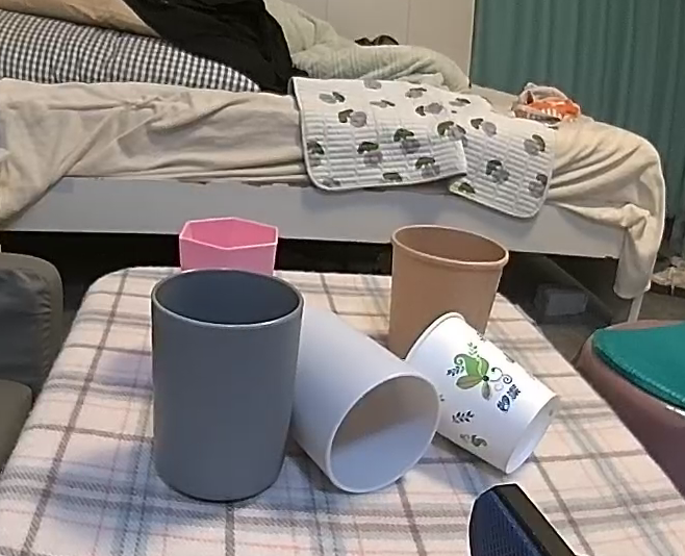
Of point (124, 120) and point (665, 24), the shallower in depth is point (124, 120).
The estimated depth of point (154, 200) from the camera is 1.43 metres.
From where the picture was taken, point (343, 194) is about 1.52 metres away.
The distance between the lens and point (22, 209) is 1.38 metres.
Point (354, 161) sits 1.50 metres from the camera.
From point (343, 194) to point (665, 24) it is 2.79 metres.
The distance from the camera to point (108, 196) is 1.41 metres.
